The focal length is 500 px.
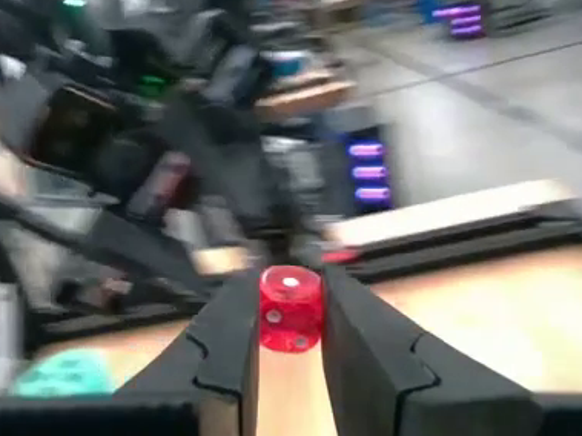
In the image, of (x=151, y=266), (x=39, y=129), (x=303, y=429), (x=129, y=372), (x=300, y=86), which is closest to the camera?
(x=39, y=129)

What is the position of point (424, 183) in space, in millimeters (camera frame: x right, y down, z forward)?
(724, -192, 2821)

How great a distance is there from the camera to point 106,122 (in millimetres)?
259

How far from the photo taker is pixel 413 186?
2809 mm

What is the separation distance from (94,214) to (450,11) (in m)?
5.856

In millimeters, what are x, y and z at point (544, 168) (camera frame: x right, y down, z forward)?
(1289, -258, 2676)

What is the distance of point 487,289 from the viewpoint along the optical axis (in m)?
0.584

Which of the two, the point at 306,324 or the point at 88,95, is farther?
the point at 88,95

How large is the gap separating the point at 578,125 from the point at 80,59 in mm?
3367

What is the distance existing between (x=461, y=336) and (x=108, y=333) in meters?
0.444

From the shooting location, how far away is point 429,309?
1.887ft

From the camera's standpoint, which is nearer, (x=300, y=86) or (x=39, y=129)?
(x=39, y=129)

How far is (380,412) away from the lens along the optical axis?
0.234 ft

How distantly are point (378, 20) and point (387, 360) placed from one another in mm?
6038

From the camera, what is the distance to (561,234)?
62.2cm

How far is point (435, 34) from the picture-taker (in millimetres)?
5656

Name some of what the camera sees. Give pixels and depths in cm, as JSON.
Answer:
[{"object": "small red die", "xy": [291, 307], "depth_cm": 10.0}]

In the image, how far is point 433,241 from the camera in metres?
0.670
